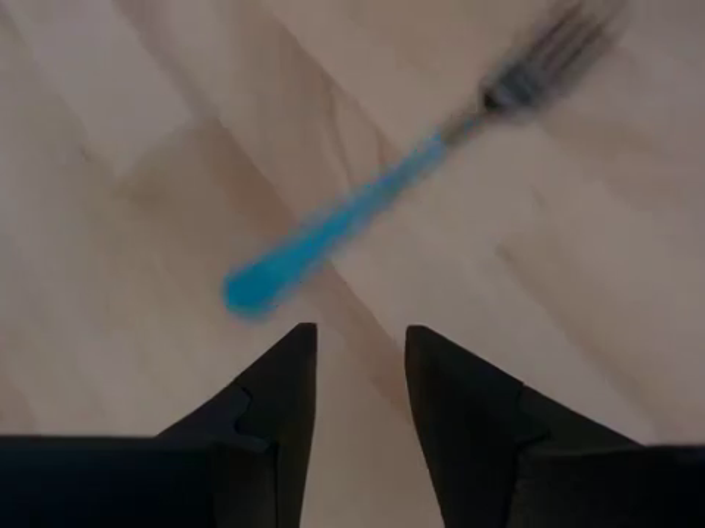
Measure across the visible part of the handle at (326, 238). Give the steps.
Physical span ≈ 9.4 cm
Edges: (228, 307), (442, 158)
Span in pixels = √((442 - 228)² + (307 - 158)²) = 261 px
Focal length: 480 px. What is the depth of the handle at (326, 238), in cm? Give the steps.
Depth = focal length × physical span / span in pixels = 480 × 9.4 / 261 = 17.3 cm
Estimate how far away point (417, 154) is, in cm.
17.4
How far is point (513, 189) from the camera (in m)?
0.168
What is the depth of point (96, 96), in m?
0.196
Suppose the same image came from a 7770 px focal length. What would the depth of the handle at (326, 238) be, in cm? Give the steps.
Depth = focal length × physical span / span in pixels = 7770 × 9.4 / 261 = 279.8 cm
